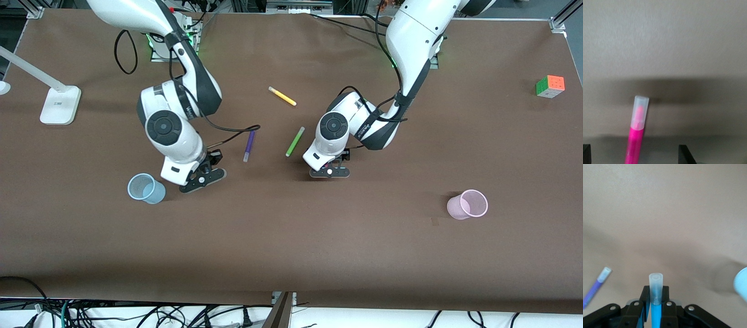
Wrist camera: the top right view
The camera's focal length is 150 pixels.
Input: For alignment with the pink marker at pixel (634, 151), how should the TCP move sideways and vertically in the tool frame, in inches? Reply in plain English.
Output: The move is 0.0 inches left and 0.2 inches down.
